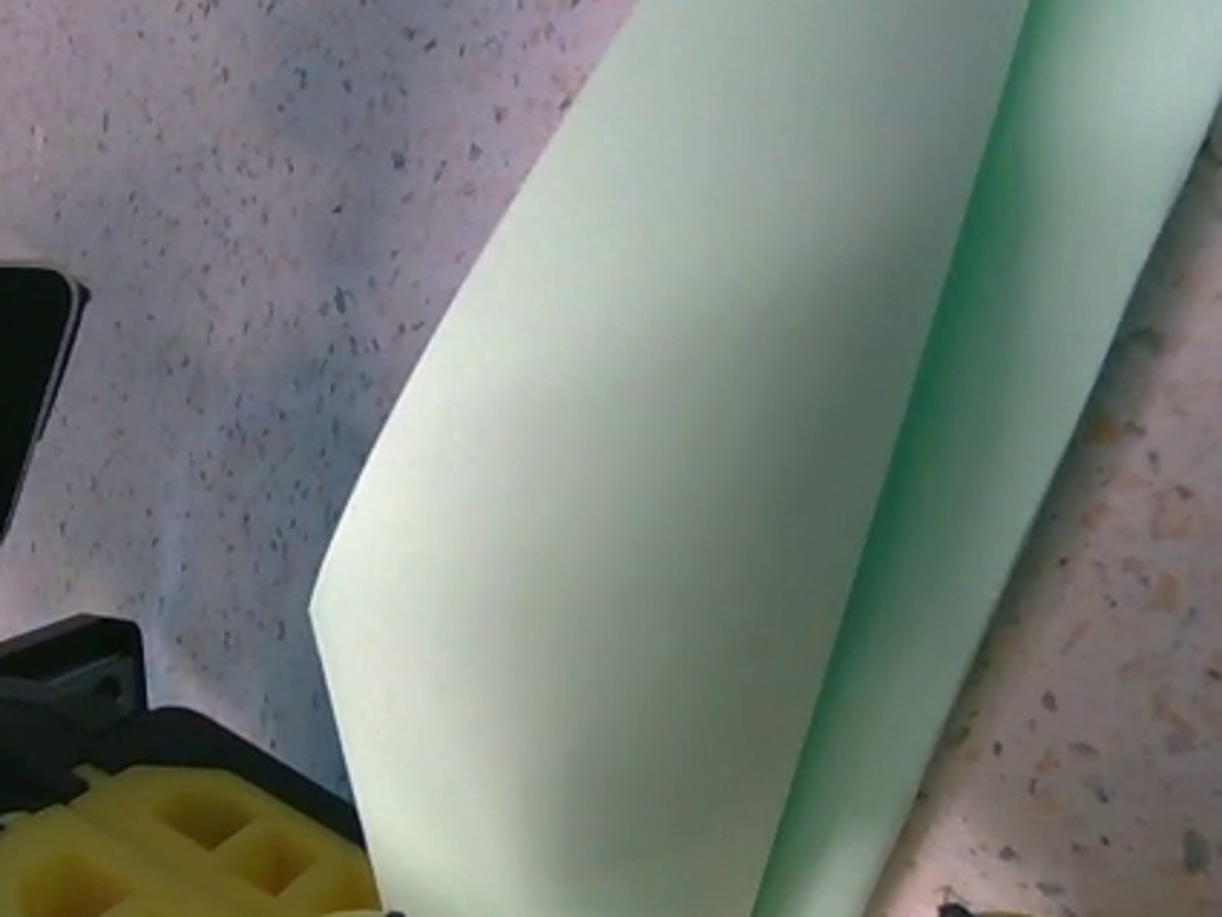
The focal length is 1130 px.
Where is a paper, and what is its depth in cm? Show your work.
Location: (582, 605)
Endpoints: (439, 335), (1003, 581)
Apparent size = √((1003 − 439)² + (581 − 335)²) = 615 px
Real size ≈ 5.3 cm
Distance from the camera = focal length × real size / apparent size = 1130 × 5.3 / 615 = 9.7 cm
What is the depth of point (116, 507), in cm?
26.9
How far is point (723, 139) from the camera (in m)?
0.088
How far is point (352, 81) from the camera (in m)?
0.189
